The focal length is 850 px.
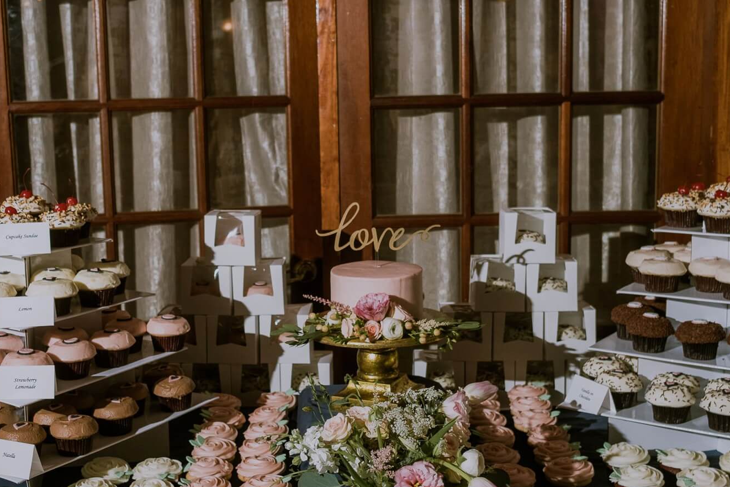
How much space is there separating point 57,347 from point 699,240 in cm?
189

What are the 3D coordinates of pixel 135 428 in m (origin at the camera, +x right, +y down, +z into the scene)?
(-0.66, 0.53, 2.44)

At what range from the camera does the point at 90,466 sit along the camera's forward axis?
2313 mm

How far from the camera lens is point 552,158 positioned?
3243 mm

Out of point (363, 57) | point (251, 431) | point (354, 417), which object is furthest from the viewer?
point (363, 57)

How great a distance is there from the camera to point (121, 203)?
10.4 feet

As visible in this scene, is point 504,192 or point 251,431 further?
point 504,192

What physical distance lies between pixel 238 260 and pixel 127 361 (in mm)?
526

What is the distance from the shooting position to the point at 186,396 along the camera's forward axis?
8.34 feet

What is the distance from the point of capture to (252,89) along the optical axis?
125 inches

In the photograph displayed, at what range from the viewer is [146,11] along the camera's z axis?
310 cm

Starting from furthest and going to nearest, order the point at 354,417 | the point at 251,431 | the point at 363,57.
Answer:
the point at 363,57, the point at 251,431, the point at 354,417

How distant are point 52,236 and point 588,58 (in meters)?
2.00

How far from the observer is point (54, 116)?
3110 millimetres

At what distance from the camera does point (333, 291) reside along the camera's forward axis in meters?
2.53

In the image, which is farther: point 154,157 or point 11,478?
point 154,157

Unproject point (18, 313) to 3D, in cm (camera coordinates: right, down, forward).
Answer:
(-89, 18, 216)

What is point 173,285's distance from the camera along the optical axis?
323 centimetres

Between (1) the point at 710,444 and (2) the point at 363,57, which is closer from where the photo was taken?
(1) the point at 710,444

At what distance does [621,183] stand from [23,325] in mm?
2183

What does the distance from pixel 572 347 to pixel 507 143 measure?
32.0 inches

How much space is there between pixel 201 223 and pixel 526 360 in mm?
1288

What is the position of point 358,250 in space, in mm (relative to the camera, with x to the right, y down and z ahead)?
(-26, 27, 3166)
